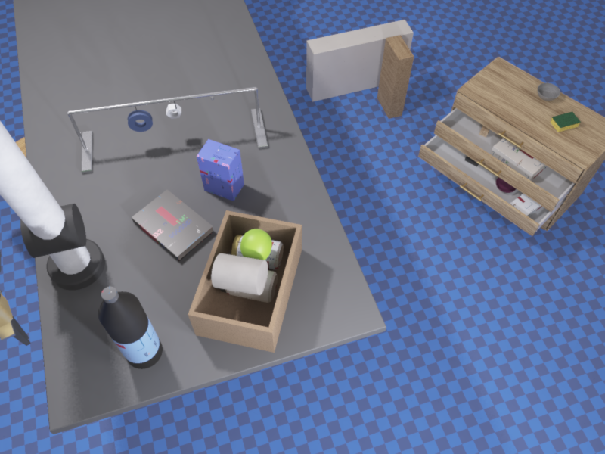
**Next, the distance between the book at [172, 225] and the mug at [240, 274].**
0.34 metres

**How far apart, point to point, are the bottle at [129, 328] and the box at [221, 169]?**
0.52 metres

**Depth order question: does the bottle at [129, 328] come after the box at [221, 169] going away from the camera?**
nope

**Which is closer: the mug at [240, 274], the book at [172, 225]?**
the mug

**Quick one: depth of the spot at [398, 195]?**
2.79 metres

**quick q: the spot at [56, 181] farther from cam than the spot at [470, 290]?**
nope

**What is the depth value of the spot at [21, 129]?**
3.02 metres

